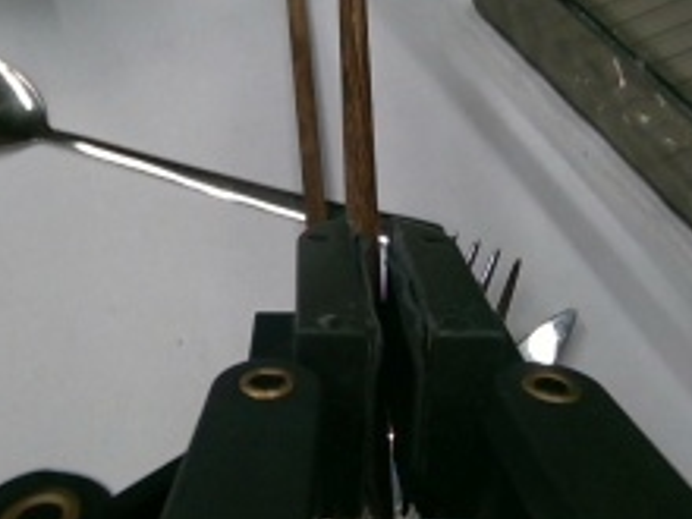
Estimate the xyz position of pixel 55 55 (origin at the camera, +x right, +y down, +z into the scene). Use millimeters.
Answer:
(-105, -74, 235)

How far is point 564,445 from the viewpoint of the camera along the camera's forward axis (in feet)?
0.21

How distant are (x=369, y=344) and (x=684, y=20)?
15.3 centimetres

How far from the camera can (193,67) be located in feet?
0.75

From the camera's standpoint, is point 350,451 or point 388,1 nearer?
point 350,451

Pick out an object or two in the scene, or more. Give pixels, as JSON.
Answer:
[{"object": "wooden chopstick", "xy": [353, 36]}]

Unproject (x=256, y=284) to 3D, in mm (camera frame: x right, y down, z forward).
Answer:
(-24, 7, 182)

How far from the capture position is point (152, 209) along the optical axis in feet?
0.65

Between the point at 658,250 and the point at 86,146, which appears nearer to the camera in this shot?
the point at 658,250

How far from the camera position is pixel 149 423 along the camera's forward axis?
0.16 m

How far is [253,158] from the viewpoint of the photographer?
0.672 feet

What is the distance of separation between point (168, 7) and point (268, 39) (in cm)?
4.5

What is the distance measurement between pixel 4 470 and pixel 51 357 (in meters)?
0.03

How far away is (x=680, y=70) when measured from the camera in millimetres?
179

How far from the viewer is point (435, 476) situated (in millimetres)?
79

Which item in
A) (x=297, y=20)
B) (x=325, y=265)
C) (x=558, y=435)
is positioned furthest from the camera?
(x=297, y=20)

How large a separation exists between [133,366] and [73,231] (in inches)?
1.93

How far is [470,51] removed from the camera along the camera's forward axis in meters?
0.22
